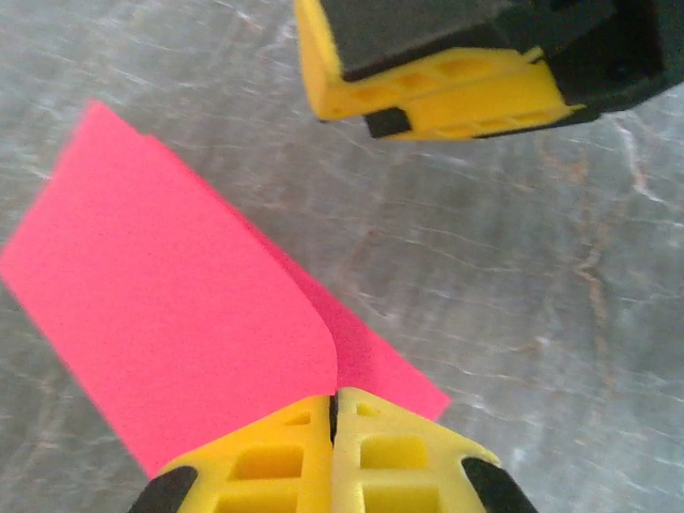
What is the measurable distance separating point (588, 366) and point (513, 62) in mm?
125

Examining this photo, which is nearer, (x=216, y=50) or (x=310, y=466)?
(x=310, y=466)

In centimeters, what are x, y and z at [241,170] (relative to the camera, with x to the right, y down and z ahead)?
(-4.6, -4.2, 20.1)

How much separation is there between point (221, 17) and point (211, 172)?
10.2cm

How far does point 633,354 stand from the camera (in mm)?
158

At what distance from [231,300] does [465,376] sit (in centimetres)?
9.8

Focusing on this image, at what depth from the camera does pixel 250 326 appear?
0.171 m

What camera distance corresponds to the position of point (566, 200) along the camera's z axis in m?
0.181

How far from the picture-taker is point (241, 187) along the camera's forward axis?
198 mm

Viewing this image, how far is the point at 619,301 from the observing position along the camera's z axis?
0.540 ft

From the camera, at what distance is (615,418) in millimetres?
151

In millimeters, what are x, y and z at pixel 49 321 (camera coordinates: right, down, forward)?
(-125, 28, 182)

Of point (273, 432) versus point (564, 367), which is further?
point (564, 367)

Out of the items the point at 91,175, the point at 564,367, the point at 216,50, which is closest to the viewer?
the point at 564,367

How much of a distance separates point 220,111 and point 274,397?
0.144m

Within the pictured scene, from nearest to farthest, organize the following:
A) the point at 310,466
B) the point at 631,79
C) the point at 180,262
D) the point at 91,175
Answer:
the point at 310,466 → the point at 631,79 → the point at 180,262 → the point at 91,175

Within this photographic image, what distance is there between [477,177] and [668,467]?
0.419 feet

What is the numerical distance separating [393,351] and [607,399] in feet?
0.261

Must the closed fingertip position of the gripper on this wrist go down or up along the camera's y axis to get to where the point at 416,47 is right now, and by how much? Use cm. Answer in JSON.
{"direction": "up", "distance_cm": 7.4}

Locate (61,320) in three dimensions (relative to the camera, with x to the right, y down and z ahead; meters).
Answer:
(-0.120, 0.027, 0.181)

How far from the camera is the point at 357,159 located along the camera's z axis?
0.648 feet

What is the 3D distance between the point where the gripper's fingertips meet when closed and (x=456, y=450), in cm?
3.4

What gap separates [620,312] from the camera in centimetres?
16.3

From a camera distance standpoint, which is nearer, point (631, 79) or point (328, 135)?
point (631, 79)

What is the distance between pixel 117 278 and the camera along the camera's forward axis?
18.4cm

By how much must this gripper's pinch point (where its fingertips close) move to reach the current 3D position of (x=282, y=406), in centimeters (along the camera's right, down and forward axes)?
(-2.2, 2.2, 6.5)

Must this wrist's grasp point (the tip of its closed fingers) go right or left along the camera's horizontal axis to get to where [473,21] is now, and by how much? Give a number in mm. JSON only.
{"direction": "right", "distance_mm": 22}
